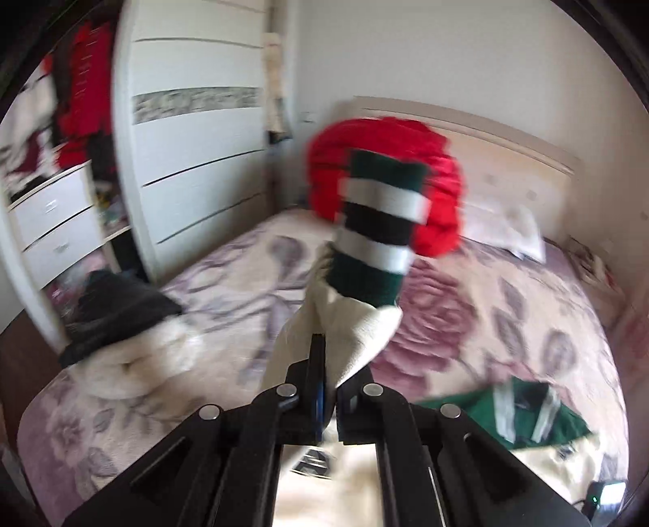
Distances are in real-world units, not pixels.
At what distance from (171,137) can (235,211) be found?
0.605m

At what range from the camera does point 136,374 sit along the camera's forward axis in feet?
1.082

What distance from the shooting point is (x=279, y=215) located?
3.209ft

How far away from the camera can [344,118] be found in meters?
1.285

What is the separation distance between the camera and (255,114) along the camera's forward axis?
1.176m

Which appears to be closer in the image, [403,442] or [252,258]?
[403,442]

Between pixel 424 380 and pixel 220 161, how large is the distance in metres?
1.307

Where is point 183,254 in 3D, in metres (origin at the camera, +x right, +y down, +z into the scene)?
(-0.736, -0.116, 1.137)

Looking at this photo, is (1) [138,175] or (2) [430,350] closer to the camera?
(2) [430,350]

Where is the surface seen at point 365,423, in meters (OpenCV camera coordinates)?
(0.013, 0.046, 0.068)

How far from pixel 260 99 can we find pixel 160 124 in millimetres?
640

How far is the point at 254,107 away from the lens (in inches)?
45.10

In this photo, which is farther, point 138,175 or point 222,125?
point 222,125

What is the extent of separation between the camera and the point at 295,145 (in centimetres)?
154.2

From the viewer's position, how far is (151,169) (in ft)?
2.684

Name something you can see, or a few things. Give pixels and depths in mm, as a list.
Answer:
- red garment (438, 183): 674 mm
- pillow (503, 231): 845 mm
- floral purple blanket (507, 324): 534 mm
- black garment (121, 324): 333 mm
- white wardrobe (195, 162): 1005 mm

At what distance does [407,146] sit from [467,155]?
0.547 metres

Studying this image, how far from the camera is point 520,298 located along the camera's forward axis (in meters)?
0.612
